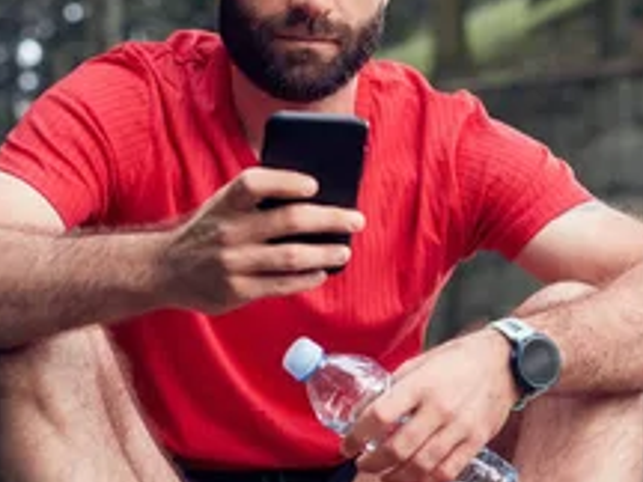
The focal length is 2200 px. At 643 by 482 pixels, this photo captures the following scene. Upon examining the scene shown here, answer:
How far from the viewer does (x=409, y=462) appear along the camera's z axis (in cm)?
281

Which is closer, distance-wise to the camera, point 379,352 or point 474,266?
point 379,352

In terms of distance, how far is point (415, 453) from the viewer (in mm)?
2807

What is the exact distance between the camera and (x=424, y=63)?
30752mm

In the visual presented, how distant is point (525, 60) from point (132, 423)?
25175mm

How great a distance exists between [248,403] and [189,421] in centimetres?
9

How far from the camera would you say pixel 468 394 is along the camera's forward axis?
2846 mm

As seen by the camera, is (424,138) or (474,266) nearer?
(424,138)

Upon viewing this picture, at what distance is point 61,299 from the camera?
2.84 m

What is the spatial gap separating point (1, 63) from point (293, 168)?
50.9 meters

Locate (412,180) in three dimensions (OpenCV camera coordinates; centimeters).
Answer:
(13, -9, 326)

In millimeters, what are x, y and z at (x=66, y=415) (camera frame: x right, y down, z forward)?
(-338, 231, 2909)

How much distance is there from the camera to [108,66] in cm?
327

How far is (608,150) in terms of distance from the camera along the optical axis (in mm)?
22529

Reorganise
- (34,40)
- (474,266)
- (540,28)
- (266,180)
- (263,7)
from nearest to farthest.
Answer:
(266,180)
(263,7)
(474,266)
(540,28)
(34,40)

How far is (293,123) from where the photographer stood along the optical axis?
8.77 ft

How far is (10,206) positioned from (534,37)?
26813 millimetres

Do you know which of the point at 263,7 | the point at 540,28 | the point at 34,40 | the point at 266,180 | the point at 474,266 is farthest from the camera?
the point at 34,40

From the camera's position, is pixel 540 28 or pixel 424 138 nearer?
pixel 424 138

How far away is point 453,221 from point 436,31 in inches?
976

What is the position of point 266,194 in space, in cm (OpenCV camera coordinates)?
(-7, -6, 267)

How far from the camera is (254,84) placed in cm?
319

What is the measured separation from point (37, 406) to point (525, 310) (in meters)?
0.72
